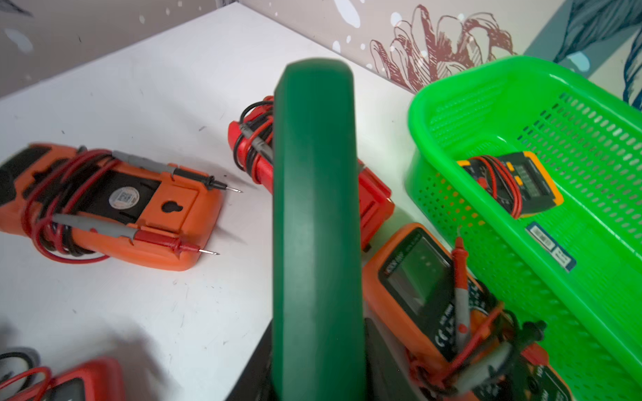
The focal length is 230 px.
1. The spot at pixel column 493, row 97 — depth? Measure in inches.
11.8 inches
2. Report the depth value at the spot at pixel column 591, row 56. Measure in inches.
11.8 inches
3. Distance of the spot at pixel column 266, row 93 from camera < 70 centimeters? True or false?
True
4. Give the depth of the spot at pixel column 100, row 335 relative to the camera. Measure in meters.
0.177 meters
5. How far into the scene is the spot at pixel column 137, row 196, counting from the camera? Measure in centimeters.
19.3 centimeters
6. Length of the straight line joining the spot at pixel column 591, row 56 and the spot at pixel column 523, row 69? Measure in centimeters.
10.4 centimeters
